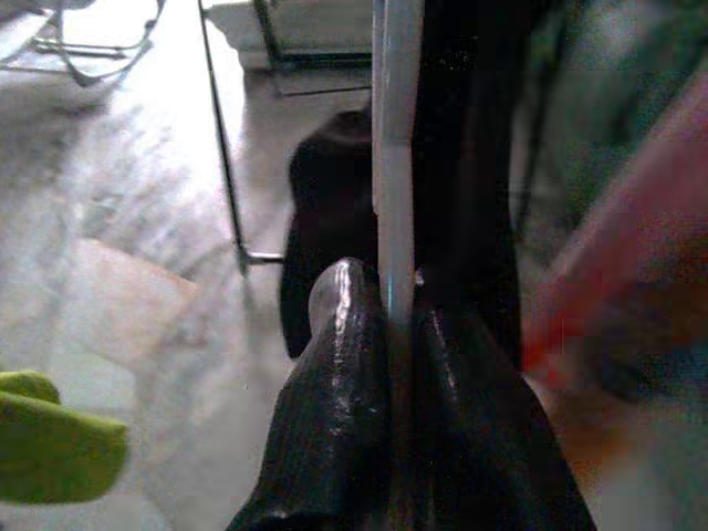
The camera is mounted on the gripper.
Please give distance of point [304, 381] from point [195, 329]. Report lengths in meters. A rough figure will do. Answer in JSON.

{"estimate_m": 0.82}

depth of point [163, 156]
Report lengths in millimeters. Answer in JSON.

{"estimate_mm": 1125}

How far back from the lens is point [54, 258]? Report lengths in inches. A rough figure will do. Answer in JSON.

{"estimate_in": 37}

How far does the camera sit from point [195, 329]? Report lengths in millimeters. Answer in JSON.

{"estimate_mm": 823}

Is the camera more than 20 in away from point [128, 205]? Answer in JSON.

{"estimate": true}

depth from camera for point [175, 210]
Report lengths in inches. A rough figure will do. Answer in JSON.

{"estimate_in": 40}

